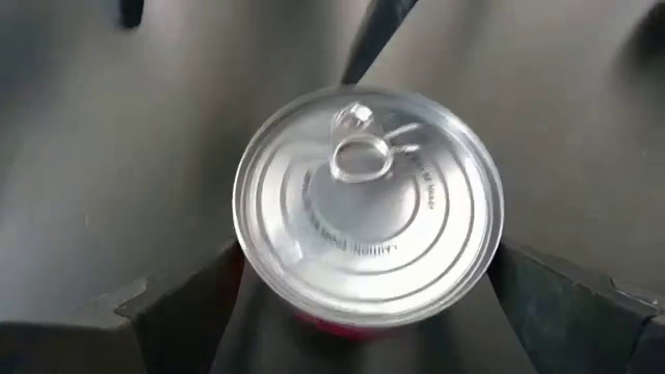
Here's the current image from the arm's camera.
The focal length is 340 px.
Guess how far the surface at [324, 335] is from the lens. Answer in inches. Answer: 4.7in
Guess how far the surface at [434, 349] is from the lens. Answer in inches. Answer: 4.8in
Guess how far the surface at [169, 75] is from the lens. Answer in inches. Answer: 6.6in
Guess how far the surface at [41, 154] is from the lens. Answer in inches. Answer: 5.7in
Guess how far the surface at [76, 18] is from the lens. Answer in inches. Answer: 7.1in
